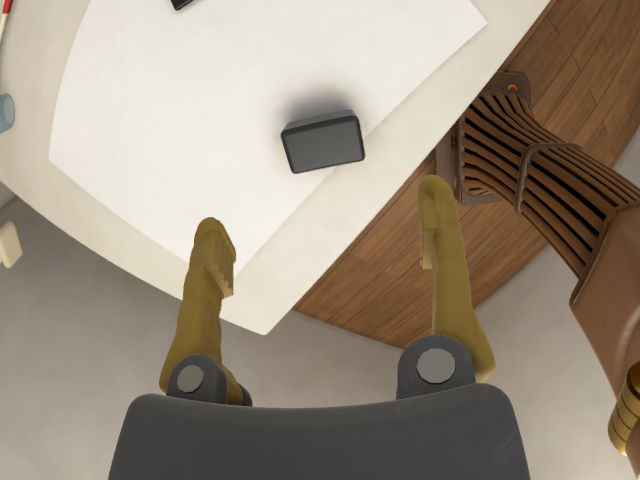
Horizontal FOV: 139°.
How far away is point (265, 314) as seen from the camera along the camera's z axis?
499mm

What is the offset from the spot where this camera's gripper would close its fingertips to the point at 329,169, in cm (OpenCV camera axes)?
(1.2, -7.5, 18.0)

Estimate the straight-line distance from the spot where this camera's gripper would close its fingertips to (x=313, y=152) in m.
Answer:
0.140

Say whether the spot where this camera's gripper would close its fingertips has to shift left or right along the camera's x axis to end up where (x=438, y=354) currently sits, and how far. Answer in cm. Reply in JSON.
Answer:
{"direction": "right", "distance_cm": 2.8}

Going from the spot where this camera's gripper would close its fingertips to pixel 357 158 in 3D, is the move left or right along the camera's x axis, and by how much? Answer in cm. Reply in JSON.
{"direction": "right", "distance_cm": 3.8}

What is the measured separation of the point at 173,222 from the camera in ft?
1.201

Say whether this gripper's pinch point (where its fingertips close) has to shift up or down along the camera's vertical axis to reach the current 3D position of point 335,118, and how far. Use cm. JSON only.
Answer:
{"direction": "up", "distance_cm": 10.6}

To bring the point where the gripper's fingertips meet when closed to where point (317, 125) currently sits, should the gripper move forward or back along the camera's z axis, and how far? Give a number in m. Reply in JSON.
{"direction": "forward", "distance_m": 0.102}

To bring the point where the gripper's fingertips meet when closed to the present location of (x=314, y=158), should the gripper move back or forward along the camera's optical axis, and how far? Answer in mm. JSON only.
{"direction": "forward", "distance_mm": 121}

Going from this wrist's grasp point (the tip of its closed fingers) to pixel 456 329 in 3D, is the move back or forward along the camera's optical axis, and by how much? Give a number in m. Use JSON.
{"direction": "back", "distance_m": 0.076}

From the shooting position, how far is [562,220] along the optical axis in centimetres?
40.9

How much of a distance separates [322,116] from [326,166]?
0.183 feet

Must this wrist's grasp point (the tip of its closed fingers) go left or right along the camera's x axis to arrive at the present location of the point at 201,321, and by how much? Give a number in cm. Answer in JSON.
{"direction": "left", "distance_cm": 4.2}

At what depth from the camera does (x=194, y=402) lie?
1.81 inches

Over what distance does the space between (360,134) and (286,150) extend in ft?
0.247

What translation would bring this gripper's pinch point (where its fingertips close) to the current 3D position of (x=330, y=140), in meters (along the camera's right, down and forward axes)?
(0.011, -0.086, 0.109)

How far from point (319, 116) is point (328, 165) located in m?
0.057

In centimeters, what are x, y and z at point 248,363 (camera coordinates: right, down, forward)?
(-36.7, 63.5, 121.8)

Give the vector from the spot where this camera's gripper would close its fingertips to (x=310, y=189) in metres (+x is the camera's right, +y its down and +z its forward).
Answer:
(-0.012, -0.053, 0.197)

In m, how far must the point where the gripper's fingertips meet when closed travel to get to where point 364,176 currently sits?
0.208
